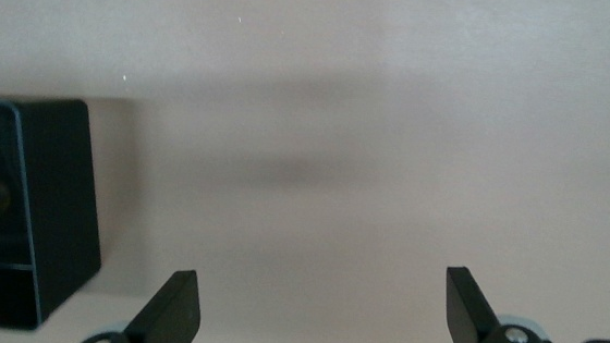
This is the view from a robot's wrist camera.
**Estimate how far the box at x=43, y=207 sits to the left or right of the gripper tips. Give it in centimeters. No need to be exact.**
Roughly 30 centimeters to the left for the box at x=43, y=207.

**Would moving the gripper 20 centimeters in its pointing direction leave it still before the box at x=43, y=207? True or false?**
true

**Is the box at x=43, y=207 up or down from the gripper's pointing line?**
For pointing at the box at x=43, y=207, the required vertical shift in the gripper's frame is down.

